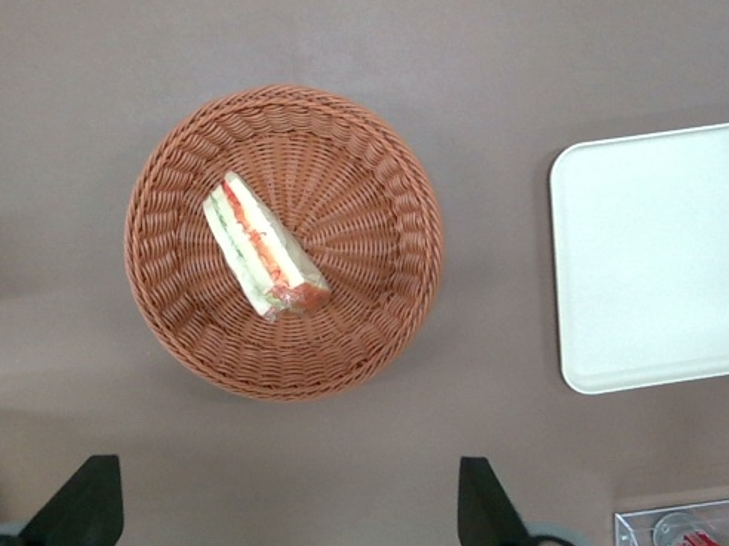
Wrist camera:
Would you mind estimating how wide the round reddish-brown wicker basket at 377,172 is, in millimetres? I'd estimate 290 millimetres.
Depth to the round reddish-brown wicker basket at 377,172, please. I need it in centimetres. 55.2 centimetres from the camera.
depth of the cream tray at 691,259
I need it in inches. 23.5 inches from the camera.
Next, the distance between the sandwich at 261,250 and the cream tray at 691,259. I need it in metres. About 0.448 metres, straight-line.
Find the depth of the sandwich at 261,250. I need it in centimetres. 48.3 centimetres, roughly.
